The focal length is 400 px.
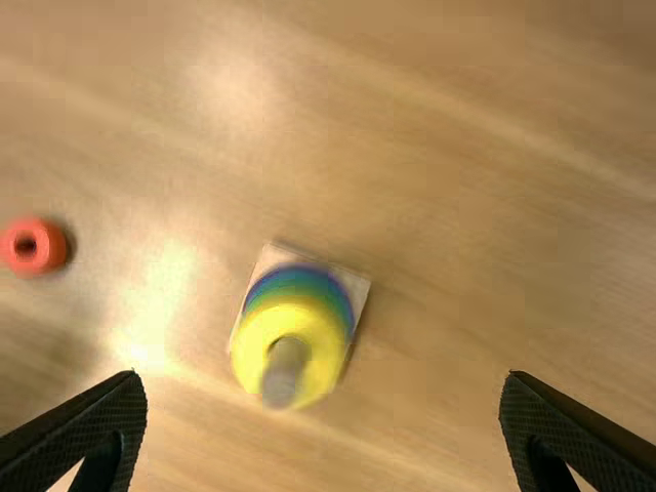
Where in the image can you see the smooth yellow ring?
(251, 354)

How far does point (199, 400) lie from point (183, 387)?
0.015 meters

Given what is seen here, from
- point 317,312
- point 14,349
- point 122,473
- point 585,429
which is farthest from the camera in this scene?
point 14,349

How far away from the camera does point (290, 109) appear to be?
31.2cm

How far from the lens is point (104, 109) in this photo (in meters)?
0.310

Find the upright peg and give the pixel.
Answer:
[284,374]

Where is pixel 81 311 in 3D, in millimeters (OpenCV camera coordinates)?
(-186, 49, 306)

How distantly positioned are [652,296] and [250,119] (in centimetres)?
34.8

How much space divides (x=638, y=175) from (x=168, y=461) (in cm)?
43.3

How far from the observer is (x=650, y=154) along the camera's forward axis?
31.6cm

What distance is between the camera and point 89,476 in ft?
0.264

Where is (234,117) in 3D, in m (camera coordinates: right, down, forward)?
(-0.068, -0.102, 0.311)

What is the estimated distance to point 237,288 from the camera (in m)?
0.308

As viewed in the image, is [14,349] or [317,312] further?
[14,349]

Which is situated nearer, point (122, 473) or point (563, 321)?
point (122, 473)

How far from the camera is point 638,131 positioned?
1.037ft

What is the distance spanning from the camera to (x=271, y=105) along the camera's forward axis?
0.312 m

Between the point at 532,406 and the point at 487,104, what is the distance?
0.291 metres

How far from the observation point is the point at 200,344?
1.005ft
